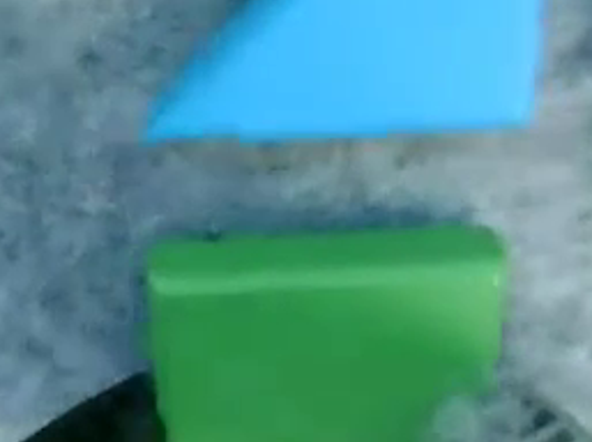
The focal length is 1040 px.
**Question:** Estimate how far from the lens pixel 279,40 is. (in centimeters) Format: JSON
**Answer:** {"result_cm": 8.9}

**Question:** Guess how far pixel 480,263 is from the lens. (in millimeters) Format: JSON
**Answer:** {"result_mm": 102}

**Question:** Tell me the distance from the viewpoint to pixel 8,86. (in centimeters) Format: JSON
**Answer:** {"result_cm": 9.8}

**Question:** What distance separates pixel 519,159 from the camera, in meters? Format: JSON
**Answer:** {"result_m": 0.106}

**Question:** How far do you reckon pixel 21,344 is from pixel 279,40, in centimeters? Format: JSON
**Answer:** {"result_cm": 4.8}

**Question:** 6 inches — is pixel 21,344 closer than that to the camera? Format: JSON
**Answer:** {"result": true}

